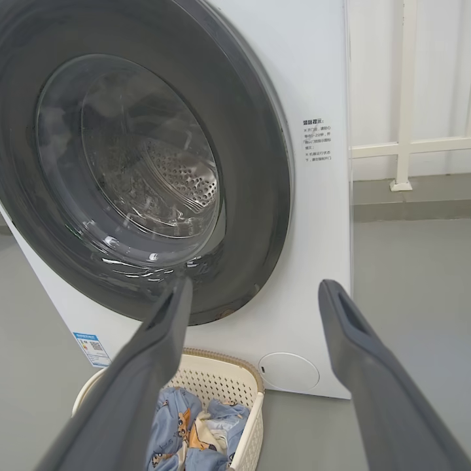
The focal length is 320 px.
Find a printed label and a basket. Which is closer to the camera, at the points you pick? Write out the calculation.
Printed label: pixel (316, 128), depth ~ 33.9 cm
Basket: pixel (214, 375), depth ~ 55.8 cm
Compare the depths: 33.9 < 55.8
Closer to the camera: printed label
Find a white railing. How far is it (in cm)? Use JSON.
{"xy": [406, 146], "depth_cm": 103.5}
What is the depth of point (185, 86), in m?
0.331
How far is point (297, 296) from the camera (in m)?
0.460
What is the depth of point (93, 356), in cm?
70.5
